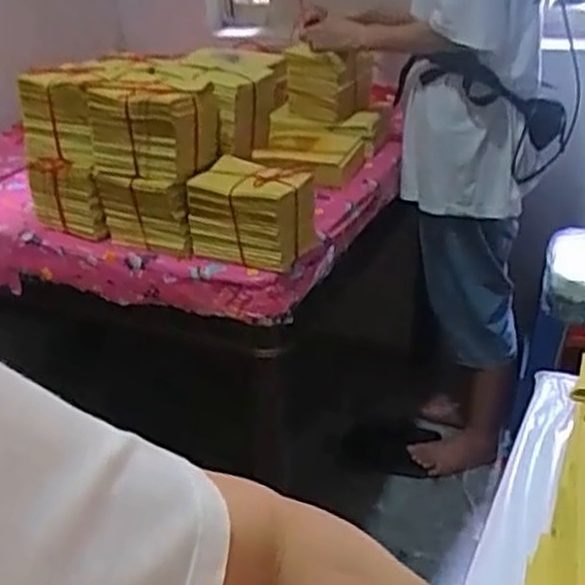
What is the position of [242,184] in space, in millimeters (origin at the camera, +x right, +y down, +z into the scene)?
(-78, -166, 1199)

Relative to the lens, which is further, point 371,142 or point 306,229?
point 371,142

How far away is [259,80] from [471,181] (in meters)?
0.491

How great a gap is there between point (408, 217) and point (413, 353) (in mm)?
524

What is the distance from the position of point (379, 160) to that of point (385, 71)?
1.010 feet

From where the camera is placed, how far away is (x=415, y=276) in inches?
73.08

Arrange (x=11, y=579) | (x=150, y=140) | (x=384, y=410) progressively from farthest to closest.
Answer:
1. (x=384, y=410)
2. (x=150, y=140)
3. (x=11, y=579)

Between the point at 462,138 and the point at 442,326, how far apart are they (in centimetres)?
57.2

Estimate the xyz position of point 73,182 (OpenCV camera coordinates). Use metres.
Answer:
(-0.375, -0.188, 1.322)

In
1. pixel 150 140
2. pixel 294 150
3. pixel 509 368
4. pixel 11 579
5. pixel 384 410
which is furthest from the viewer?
pixel 384 410

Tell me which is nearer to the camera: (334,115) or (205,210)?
(205,210)

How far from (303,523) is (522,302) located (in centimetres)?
153.4

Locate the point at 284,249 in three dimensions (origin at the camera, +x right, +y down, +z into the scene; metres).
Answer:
(-0.012, -0.066, 1.211)

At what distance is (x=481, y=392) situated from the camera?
205.2 centimetres

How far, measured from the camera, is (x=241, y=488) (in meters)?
0.363

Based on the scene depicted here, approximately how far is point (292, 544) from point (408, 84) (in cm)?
143.6

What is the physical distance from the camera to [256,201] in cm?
116.0

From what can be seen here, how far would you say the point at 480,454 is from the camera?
1.989 meters

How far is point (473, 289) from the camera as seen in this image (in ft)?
5.785

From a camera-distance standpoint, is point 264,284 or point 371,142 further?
point 371,142

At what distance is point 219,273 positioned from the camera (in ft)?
4.063

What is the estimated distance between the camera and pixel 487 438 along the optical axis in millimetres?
2010

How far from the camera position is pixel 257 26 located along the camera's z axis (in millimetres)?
2127
